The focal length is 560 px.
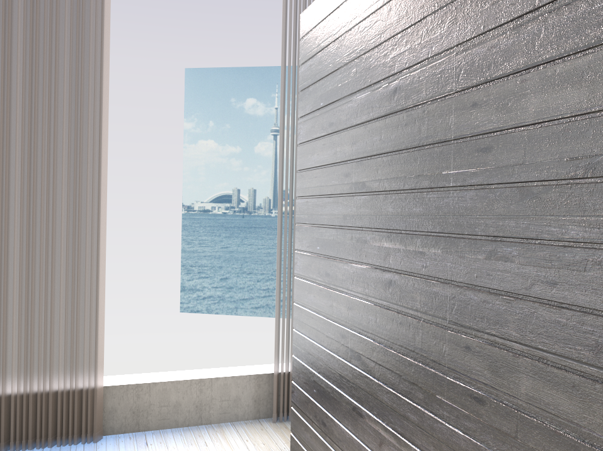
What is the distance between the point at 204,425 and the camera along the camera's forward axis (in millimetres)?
3102

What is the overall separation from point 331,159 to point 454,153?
0.85 m

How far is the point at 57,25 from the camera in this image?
2.73 m

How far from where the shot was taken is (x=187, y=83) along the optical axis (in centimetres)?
3346

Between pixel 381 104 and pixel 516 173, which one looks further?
pixel 381 104

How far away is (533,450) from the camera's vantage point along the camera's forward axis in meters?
1.20

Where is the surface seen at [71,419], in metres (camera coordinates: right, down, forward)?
(-1.15, 0.97, 2.80)

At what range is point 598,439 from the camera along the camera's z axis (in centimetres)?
105

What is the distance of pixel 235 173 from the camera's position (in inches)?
1299

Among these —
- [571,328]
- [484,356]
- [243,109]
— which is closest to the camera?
[571,328]

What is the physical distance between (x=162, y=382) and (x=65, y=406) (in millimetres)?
488

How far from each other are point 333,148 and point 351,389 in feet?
3.09

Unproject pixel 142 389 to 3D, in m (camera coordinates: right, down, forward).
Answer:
(-0.85, 0.87, 2.99)

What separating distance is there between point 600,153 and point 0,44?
8.76ft

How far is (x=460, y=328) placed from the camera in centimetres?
145

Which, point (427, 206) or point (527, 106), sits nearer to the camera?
point (527, 106)

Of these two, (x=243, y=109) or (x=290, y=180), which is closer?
(x=290, y=180)

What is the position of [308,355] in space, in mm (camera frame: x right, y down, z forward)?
(31, 581, 2495)

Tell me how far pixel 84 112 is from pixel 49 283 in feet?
2.84

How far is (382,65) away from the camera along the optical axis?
6.16 feet

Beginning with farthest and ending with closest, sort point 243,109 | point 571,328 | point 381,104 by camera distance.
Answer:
point 243,109 → point 381,104 → point 571,328

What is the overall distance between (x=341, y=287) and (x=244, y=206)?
102 feet

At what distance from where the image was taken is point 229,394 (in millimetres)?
3150
